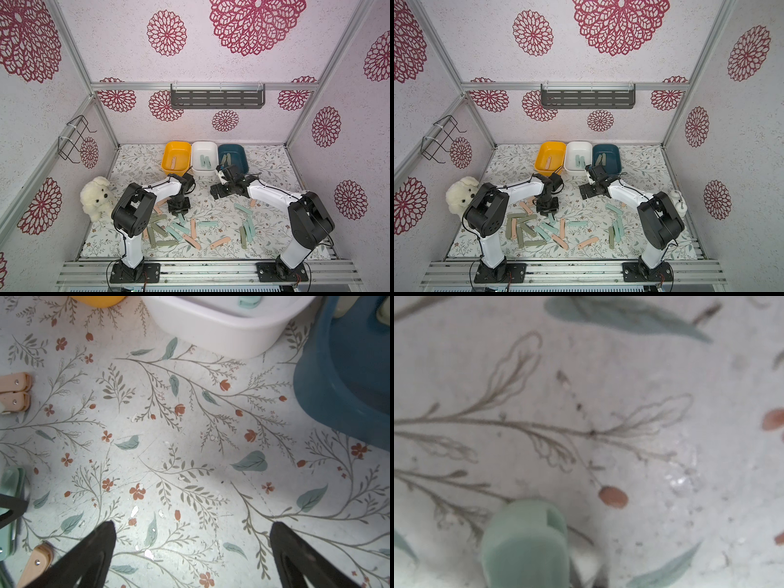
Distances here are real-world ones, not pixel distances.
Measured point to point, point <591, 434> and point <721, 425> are 27mm apart.
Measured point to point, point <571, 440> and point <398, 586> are 72mm apart.
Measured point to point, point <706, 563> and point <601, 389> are 60mm apart.
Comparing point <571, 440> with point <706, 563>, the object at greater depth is point <706, 563>.
